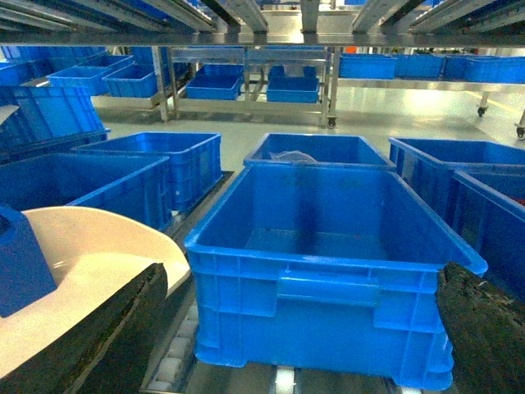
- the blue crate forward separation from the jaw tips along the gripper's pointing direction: 18.0 cm
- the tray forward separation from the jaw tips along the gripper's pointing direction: 19.3 cm
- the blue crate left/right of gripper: right
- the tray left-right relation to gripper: left
